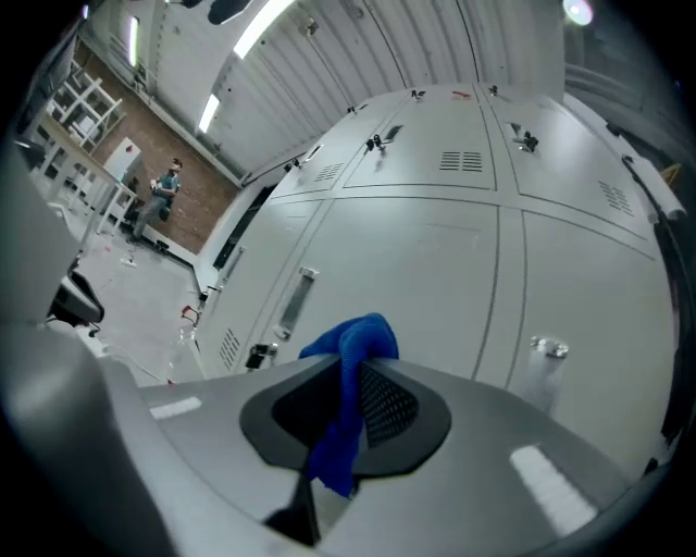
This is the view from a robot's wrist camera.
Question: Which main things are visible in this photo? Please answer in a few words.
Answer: Lockers, a gripper, a cloth, a person, ceiling lights

Question: What's nearer the camera in this picture, the locker door at (435, 273) or the spot at pixel (469, 313)? Answer in a sentence.
Answer: The spot at pixel (469, 313) sits closer.

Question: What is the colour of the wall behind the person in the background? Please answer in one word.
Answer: Brown

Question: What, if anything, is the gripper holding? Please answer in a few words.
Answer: A blue cloth

